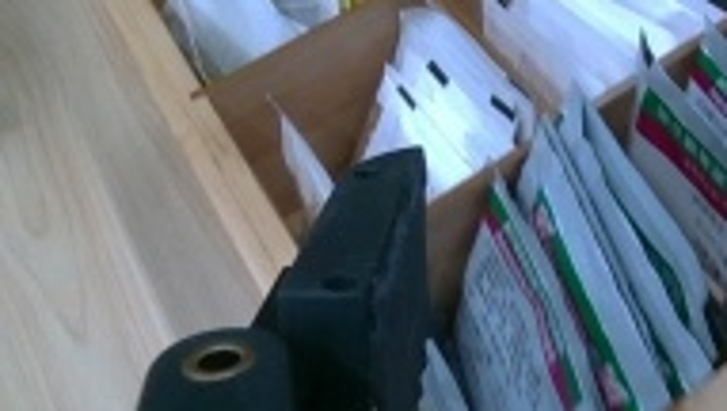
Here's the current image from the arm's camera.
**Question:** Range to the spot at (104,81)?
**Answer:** 356 millimeters, roughly.

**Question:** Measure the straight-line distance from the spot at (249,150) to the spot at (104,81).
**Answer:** Roughly 130 millimeters in a straight line.

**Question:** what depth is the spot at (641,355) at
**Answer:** Somewhere near 149 millimeters.

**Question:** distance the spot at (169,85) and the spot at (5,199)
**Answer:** It's about 129 millimeters.

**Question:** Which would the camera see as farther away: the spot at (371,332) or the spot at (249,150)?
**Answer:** The spot at (249,150).

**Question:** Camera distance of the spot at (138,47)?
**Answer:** Roughly 248 millimeters from the viewpoint.

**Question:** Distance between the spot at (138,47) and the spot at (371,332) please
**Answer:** 192 millimeters

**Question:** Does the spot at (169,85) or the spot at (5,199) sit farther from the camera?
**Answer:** The spot at (5,199) is further away.

